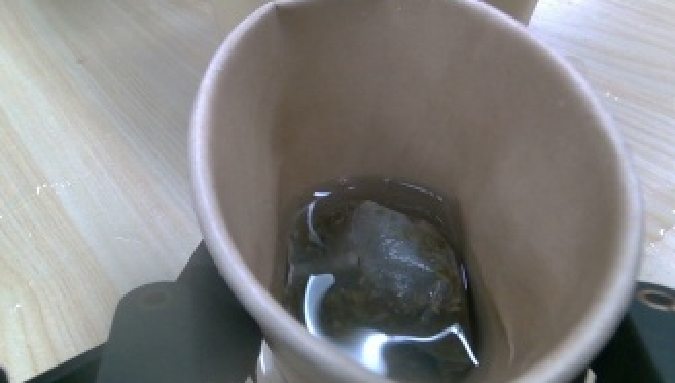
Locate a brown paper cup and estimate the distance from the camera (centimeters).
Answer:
(416, 200), 13.6 centimeters

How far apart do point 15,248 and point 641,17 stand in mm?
323

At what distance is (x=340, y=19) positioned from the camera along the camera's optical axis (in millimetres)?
91

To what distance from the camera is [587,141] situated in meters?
0.076

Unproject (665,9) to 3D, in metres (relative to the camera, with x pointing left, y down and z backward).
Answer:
(-0.191, -0.106, -0.259)

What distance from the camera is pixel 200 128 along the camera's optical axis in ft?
0.216

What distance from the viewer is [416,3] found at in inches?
3.53

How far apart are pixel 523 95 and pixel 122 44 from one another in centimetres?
22.3

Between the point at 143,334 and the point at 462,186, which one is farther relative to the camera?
the point at 462,186

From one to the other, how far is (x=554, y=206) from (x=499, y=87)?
0.026 metres

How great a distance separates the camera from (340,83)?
0.103m

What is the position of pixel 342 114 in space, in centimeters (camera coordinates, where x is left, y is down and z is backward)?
(-0.1, -2.0, -11.3)

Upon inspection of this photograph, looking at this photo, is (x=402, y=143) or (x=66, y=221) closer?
(x=402, y=143)

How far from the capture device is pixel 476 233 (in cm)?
11.3

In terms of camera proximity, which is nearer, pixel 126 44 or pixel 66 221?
pixel 66 221

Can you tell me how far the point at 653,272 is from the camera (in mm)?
145

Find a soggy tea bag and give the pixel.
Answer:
(385, 262)

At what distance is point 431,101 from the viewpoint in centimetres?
10.6

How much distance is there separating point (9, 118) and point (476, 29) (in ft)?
0.672
